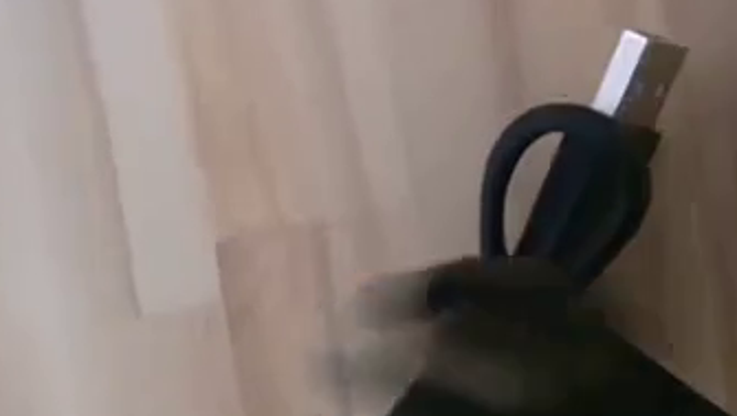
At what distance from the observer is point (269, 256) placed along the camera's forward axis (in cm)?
12.8

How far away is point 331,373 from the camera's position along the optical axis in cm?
12.4

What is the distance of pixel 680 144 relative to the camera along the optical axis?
0.307ft

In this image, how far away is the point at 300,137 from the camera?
12.3cm

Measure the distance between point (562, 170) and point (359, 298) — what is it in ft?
0.14

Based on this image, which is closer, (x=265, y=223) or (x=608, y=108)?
(x=608, y=108)

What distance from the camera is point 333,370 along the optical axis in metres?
0.12

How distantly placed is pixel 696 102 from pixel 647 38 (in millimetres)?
11

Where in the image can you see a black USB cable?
(570, 223)

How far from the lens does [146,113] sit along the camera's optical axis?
0.14 meters

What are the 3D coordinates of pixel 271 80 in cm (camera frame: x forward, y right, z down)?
(12.5, -1.6, -2.2)

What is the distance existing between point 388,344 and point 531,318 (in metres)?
0.03

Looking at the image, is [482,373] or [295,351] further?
[295,351]

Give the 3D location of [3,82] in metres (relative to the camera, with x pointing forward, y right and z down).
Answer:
(0.156, -0.073, -0.025)

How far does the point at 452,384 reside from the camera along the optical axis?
7.7 centimetres

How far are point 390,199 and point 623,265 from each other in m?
0.04

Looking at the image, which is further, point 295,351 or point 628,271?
point 295,351

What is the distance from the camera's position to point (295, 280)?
126 mm
